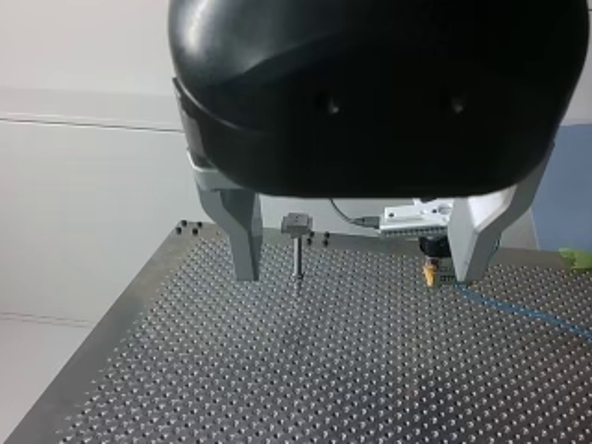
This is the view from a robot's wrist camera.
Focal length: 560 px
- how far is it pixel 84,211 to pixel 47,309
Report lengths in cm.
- 44.4 cm
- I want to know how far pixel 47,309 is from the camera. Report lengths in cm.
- 187.8 cm
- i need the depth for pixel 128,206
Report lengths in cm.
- 160.8 cm
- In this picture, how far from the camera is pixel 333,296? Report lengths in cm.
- 84.9 cm
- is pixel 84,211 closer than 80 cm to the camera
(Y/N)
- N
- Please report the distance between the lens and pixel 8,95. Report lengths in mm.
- 1671 mm
